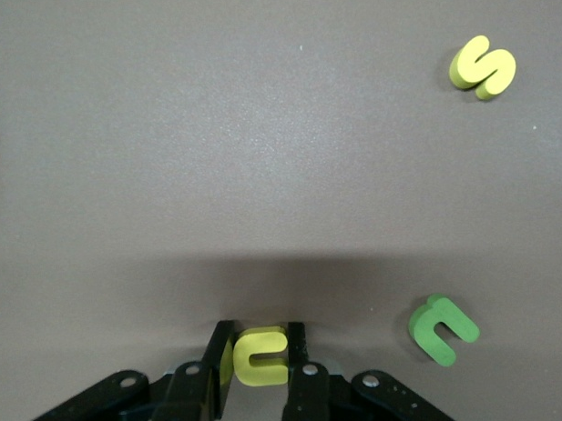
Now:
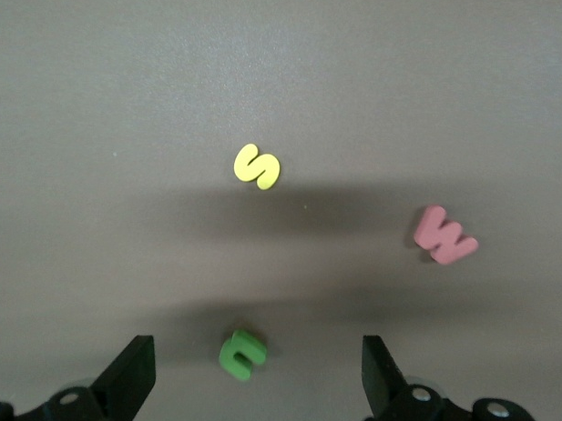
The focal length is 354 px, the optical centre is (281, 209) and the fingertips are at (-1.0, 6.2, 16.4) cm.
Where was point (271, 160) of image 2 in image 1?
[506, 57]
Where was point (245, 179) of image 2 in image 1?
[468, 81]
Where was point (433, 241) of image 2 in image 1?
out of view
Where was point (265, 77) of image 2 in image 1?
out of view
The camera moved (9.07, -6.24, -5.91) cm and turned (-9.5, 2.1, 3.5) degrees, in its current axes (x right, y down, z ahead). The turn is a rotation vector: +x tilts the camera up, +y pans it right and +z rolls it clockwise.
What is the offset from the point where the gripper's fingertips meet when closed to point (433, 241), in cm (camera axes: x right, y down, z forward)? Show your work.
Match in image 1: out of view, so can't triangulate
Estimated depth: about 19.9 cm
Right of the camera = (x - centre x) * depth / focal length = (433 - 281) * 19.9 / 354 = 8.5 cm
Down from the camera = (y - centre y) * depth / focal length = (241 - 209) * 19.9 / 354 = 1.8 cm
From the fingertips = (right, down, depth) - fingertips = (8.5, 1.8, 19.9) - (-1.0, 6.2, 16.4) = (9.5, -4.4, 3.5) cm
Between the fingers? no
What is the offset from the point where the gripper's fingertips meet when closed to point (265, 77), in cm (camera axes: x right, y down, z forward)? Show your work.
Match in image 1: out of view, so can't triangulate
Estimated depth: about 18.7 cm
Right of the camera = (x - centre x) * depth / focal length = (265 - 281) * 18.7 / 354 = -0.8 cm
Down from the camera = (y - centre y) * depth / focal length = (77 - 209) * 18.7 / 354 = -7.0 cm
From the fingertips = (right, down, depth) - fingertips = (-0.8, -7.0, 18.7) - (-1.0, 6.2, 16.4) = (0.2, -13.2, 2.3) cm
Between the fingers? no
